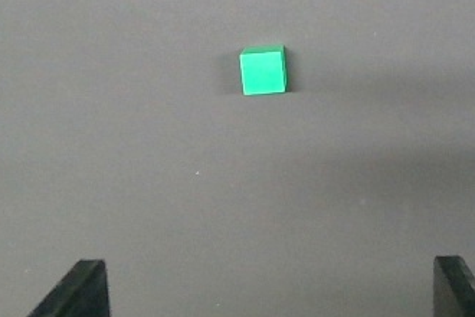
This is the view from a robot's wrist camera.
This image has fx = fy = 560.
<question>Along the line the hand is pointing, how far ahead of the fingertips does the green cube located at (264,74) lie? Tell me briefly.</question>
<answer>Still 31.4 cm.</answer>
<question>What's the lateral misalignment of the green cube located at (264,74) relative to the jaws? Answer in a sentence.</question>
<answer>It's 2.8 cm left.</answer>
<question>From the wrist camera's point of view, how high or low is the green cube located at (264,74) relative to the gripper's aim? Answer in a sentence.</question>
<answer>Shift 4.3 cm up to line up.</answer>
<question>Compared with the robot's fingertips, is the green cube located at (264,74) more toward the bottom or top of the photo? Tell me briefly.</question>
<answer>The green cube located at (264,74) is closer to the top edge than the robot's fingertips.</answer>
